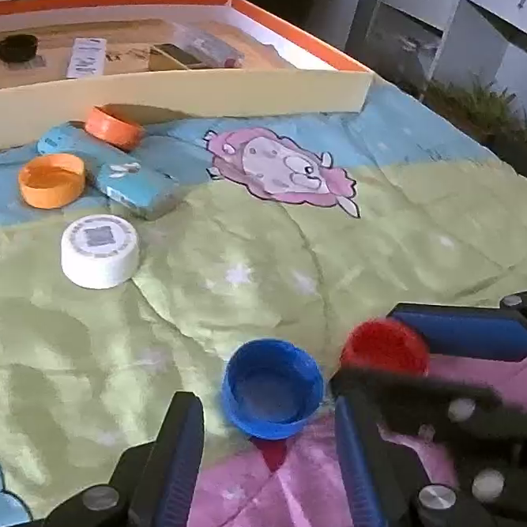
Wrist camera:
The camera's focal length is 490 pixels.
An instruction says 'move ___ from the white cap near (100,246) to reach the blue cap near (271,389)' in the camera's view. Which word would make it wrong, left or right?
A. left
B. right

A

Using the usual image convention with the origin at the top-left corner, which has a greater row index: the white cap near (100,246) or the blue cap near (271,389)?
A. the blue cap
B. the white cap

A

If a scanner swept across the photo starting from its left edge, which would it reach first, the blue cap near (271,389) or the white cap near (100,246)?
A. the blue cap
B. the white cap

B

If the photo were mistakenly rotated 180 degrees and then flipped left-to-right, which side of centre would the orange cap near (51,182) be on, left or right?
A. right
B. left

B

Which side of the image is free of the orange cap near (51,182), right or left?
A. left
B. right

B

